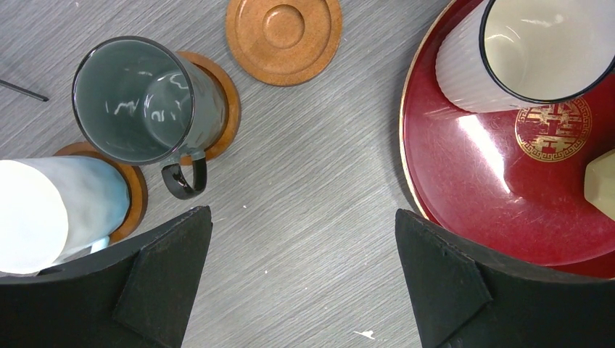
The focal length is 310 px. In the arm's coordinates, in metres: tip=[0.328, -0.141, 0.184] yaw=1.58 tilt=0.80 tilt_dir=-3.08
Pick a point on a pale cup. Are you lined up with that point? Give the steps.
Pale cup: pixel (51, 210)
Going straight down, the gripper lands at: (313, 181)
Gap right in the picture ≈ -0.190 m
Gap up in the picture ≈ -0.013 m
Picture right, in the arm's axes = (cos(yaw), sin(yaw)) = (cos(1.58), sin(1.58)) = (-0.009, 1.000)
Picture up, in the arm's axes = (-sin(yaw), cos(yaw)) = (-1.000, -0.009)
Move = gap right · picture right + gap up · picture up = -0.190 · (-0.009, 1.000) + (-0.013) · (-1.000, -0.009) = (0.015, -0.190) m
Goal = tip + move = (0.328, -0.141) + (0.015, -0.190) = (0.343, -0.331) m
Length of the move = √(0.015² + (-0.190)²) = 0.191 m
Lined up (within 0.02 m)? 0.191 ≥ 0.02, so no
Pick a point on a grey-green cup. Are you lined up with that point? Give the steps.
Grey-green cup: pixel (138, 98)
Going straight down, the gripper lands at: (313, 181)
Gap right in the picture ≈ -0.159 m
Gap up in the picture ≈ 0.079 m
Picture right, in the arm's axes = (cos(yaw), sin(yaw)) = (cos(1.58), sin(1.58)) = (-0.009, 1.000)
Picture up, in the arm's axes = (-sin(yaw), cos(yaw)) = (-1.000, -0.009)
Move = gap right · picture right + gap up · picture up = -0.159 · (-0.009, 1.000) + 0.079 · (-1.000, -0.009) = (-0.078, -0.160) m
Goal = tip + move = (0.328, -0.141) + (-0.078, -0.160) = (0.250, -0.301) m
Length of the move = √((-0.078)² + (-0.160)²) = 0.178 m
Lined up (within 0.02 m)? 0.178 ≥ 0.02, so no
